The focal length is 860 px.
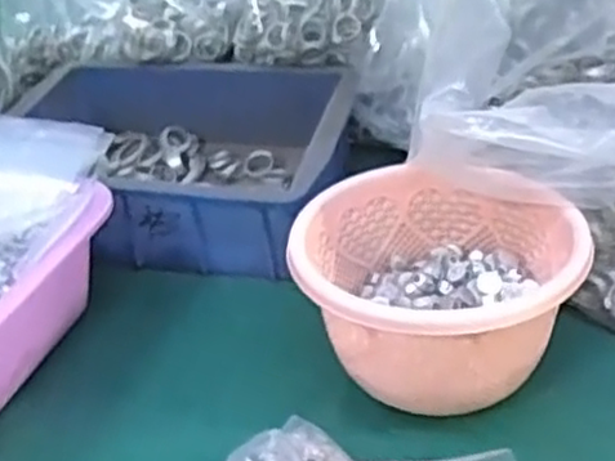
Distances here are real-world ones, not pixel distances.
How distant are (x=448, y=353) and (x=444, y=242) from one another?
124mm

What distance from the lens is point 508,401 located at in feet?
1.492

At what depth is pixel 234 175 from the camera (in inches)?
25.85

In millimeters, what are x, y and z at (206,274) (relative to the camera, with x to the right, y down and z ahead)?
(-66, 29, 573)

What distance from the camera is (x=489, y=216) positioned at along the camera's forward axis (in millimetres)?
497

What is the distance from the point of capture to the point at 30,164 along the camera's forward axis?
546mm

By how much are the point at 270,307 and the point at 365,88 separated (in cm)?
20.3

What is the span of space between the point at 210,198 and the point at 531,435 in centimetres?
23.6

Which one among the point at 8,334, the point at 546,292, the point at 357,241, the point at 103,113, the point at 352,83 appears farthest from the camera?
the point at 103,113

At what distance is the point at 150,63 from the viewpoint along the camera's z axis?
0.690 meters

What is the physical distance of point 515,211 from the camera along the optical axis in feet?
1.596

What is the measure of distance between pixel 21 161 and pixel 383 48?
27.3 cm

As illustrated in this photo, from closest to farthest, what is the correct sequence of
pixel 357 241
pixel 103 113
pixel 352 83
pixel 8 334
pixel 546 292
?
pixel 546 292 → pixel 8 334 → pixel 357 241 → pixel 352 83 → pixel 103 113

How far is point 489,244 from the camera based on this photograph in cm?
49.7

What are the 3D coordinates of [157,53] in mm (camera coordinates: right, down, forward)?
(-115, -137, 671)

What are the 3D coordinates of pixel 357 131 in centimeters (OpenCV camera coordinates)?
(4.0, -7.7, 67.8)

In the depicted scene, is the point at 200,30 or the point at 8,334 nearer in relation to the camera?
the point at 8,334

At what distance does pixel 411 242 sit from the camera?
51.5 cm

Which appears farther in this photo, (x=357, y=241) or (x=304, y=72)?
(x=304, y=72)

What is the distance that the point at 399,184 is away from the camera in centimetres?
49.9

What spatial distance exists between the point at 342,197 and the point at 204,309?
0.129m

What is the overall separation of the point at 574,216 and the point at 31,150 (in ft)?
1.102

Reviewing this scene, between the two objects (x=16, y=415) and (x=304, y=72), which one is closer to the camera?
(x=16, y=415)
